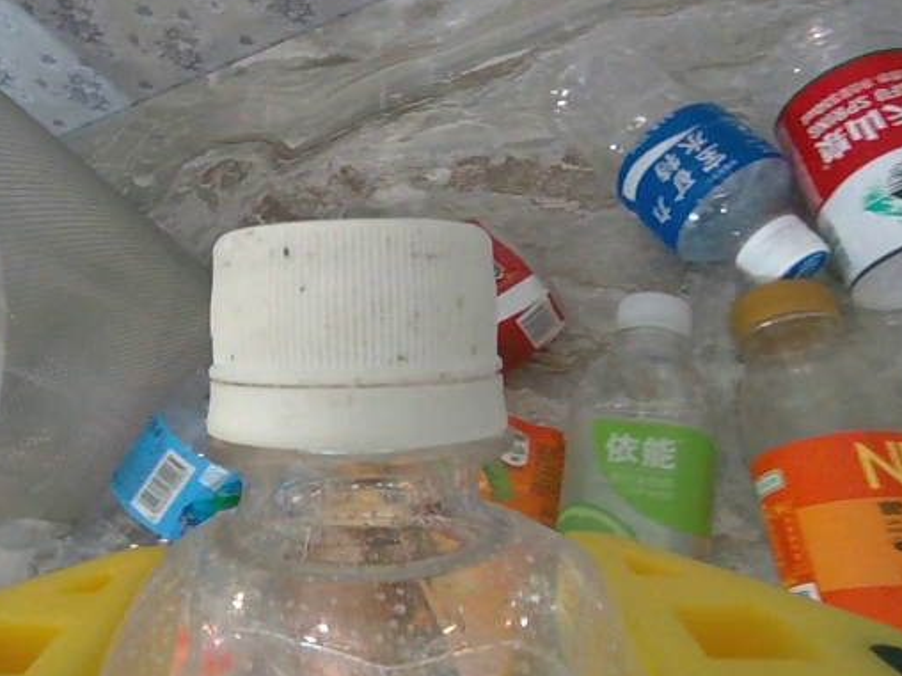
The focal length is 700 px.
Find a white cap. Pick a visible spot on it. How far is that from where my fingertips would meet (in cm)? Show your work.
Where the fingertips would meet: pixel (361, 575), depth ≈ 9.3 cm
White cap: pixel (354, 329), depth ≈ 7.2 cm
Forward = object depth − fingertip depth = 7.2 − 9.3 = -2.1 cm
Right of the fingertips ≈ -0.1 cm
Down from the fingertips ≈ -3.4 cm
Distance = √(forward² + right² + down²) = √((-2.1)² + (-0.1)² + (-3.4)²) = 4.0 cm
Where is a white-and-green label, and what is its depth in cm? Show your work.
Position in the image: (657, 463)
Opposite edges: (600, 471), (713, 481)
Size in the image = √((713 − 600)² + (481 − 471)²) = 113 px
True size ≈ 4.2 cm
Distance from the camera = focal length × true size / size in the image = 700 × 4.2 / 113 = 26.0 cm
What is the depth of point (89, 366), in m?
0.37
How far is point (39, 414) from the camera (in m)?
0.36
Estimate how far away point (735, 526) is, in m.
0.30
